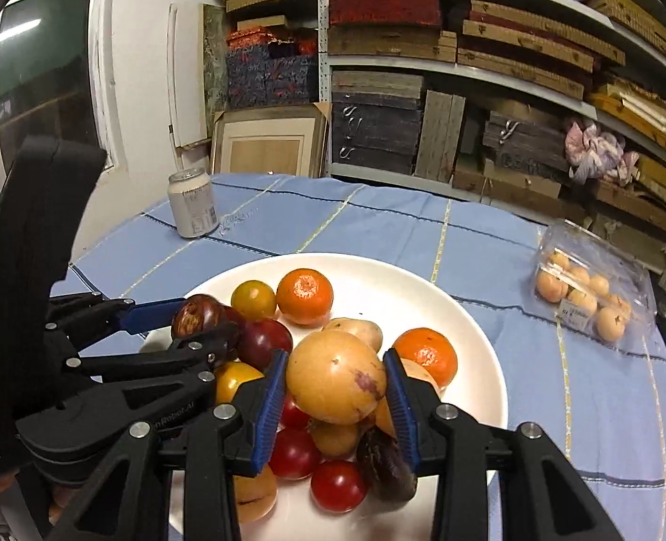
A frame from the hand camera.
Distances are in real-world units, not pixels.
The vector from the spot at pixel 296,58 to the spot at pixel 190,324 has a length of 142.0 centimeters.
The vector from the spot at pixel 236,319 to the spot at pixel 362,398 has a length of 12.6 centimeters.
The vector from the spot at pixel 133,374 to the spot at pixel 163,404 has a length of 2.9 centimeters.
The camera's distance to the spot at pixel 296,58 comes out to 110.7 centimeters.
